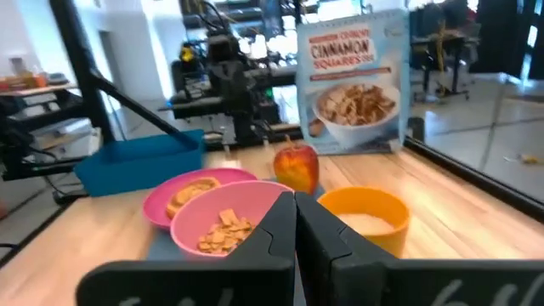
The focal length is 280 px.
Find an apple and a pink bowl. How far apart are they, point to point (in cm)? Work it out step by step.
Apple: pixel (295, 158), depth ~ 43.0 cm
Pink bowl: pixel (250, 196), depth ~ 38.5 cm
Gap across the image ~ 8.5 cm
Depth gap = 43.0 - 38.5 = 4.5 cm
Distance = sqrt(gap across the image**2 + depth gap**2) = sqrt(8.5**2 + 4.5**2) = 9.6 cm
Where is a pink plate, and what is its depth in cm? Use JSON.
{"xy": [227, 175], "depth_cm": 53.2}
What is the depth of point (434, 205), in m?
0.406
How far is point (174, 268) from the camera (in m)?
0.035
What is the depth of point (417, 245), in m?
0.334
